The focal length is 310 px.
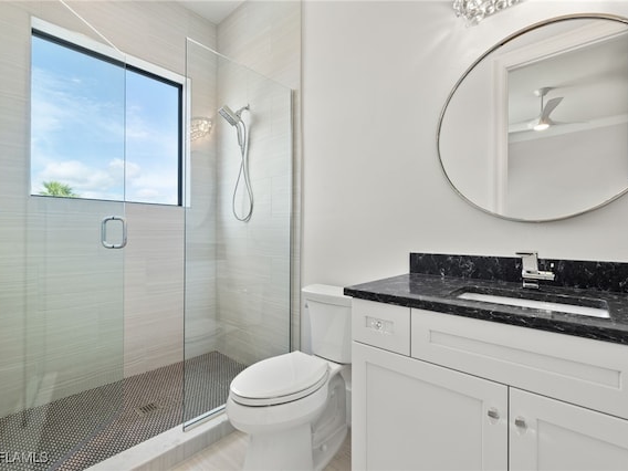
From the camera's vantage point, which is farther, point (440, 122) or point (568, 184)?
point (440, 122)

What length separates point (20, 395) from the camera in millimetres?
1555

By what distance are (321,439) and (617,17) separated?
6.78 feet

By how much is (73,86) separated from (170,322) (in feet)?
5.39

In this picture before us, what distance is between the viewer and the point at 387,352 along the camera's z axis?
1029 millimetres

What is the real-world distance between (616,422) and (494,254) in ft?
2.39

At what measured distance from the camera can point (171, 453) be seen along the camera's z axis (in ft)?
4.86

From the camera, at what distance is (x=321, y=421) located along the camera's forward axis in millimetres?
1555

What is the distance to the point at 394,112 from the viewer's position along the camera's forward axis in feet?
5.28

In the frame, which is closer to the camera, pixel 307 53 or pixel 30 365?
pixel 30 365

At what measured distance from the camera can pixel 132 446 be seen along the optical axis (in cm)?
152

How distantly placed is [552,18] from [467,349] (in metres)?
1.27

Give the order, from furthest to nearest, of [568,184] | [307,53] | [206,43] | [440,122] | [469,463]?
[206,43]
[307,53]
[440,122]
[568,184]
[469,463]

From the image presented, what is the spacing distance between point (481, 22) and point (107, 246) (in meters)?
2.17

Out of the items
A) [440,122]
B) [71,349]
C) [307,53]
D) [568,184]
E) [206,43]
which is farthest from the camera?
[206,43]

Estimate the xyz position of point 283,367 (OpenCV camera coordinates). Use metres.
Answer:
(-0.14, 0.60, 1.44)

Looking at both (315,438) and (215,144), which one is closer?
(315,438)

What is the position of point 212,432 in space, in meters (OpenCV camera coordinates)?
(-0.52, 1.02, 1.64)

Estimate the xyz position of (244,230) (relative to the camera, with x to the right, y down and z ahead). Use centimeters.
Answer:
(-44, -3, 202)

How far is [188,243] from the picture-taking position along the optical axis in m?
1.75

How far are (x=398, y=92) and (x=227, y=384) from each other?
192 centimetres

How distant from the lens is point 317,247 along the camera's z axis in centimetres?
201

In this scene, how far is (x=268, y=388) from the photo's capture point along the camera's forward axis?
1.26m
